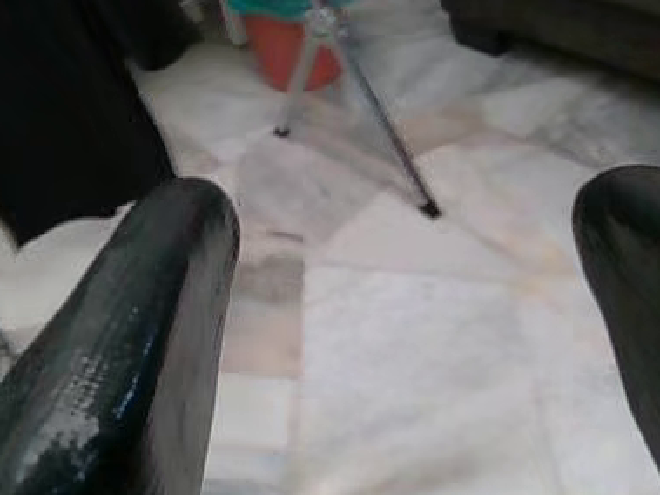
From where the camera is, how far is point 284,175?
1332 mm

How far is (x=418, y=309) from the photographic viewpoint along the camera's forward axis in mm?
1052

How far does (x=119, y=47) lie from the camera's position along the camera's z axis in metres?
0.803

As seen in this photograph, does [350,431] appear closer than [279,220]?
Yes

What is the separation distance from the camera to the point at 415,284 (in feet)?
3.562

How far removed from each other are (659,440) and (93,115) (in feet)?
2.793

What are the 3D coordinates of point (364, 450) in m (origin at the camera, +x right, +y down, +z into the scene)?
(0.044, 0.258, 0.905)

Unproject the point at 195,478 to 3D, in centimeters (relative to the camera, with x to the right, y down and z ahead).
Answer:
(-1.4, 2.5, 7.5)

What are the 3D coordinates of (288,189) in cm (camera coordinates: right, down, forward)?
(-7.9, -10.9, 130.0)

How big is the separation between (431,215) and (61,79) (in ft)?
2.081

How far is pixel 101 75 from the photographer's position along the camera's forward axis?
0.806 meters

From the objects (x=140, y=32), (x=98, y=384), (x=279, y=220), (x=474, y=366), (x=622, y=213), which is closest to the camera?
(x=98, y=384)

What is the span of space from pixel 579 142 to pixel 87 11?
2.875 feet

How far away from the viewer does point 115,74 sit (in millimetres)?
819

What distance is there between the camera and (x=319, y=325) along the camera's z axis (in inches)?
41.72

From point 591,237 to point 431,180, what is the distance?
1.168 metres

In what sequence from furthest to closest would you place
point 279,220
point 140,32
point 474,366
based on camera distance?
point 279,220 > point 474,366 > point 140,32

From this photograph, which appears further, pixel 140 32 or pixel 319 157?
pixel 319 157

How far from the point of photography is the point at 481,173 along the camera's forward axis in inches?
49.06

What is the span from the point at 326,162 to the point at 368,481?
65.0 cm

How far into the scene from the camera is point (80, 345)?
6.1cm

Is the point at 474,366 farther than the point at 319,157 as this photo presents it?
No

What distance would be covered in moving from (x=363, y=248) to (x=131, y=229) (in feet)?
3.560
